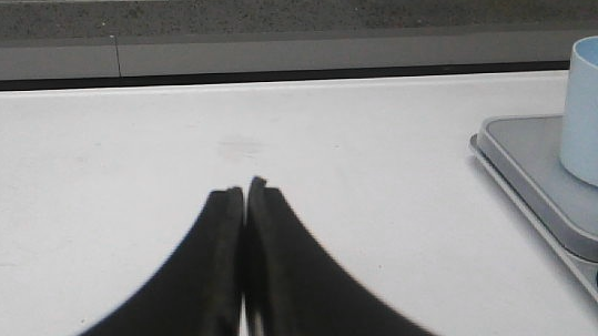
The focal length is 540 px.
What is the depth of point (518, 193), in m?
0.376
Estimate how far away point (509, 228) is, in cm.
37.5
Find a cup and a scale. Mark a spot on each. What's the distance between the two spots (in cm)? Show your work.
Cup: pixel (579, 133), depth ≈ 35.0 cm
Scale: pixel (515, 148), depth ≈ 39.7 cm
Gap in the image plane ≈ 2.2 cm
Depth gap = 39.7 - 35.0 = 4.7 cm
Total distance = √(gap in the image plane² + depth gap²) = √(2.2² + 4.7²) = 5.2 cm
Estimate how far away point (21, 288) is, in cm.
33.2
